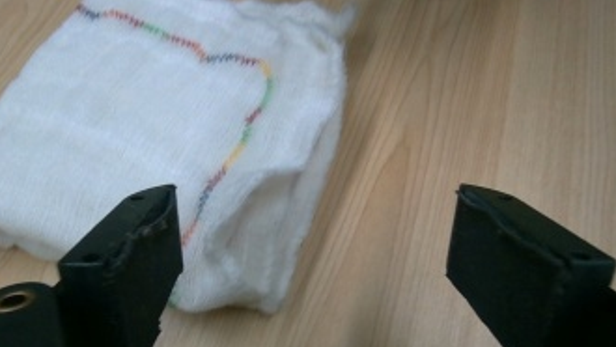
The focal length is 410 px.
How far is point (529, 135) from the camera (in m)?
0.171
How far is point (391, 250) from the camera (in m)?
0.152
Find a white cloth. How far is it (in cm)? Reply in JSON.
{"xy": [178, 90], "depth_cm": 16.4}
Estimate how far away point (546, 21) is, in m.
0.201
